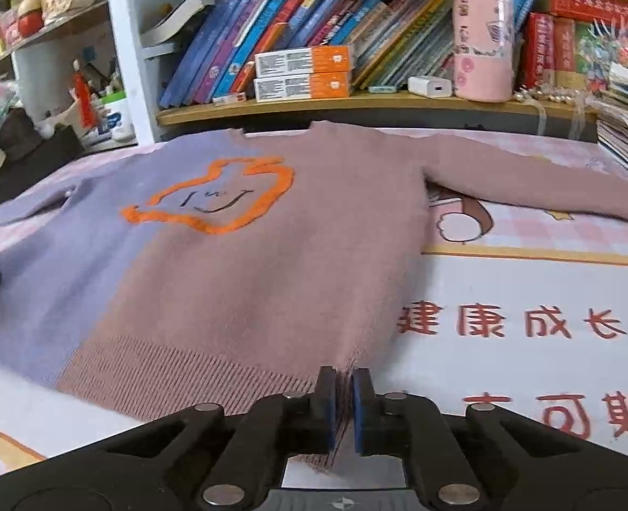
Depth to the surface at (315, 305), please.
~190mm

Order the surface at (229, 68) and the surface at (186, 343) by distance to the camera: which is closest?
the surface at (186, 343)

What's the z-distance of the surface at (211, 342) from the camera?
~175mm

From where this photo was taken, how far away is the surface at (384, 271)?
~201mm

Of the surface at (461, 212) and the surface at (434, 295), which one is farther from the camera?
the surface at (461, 212)

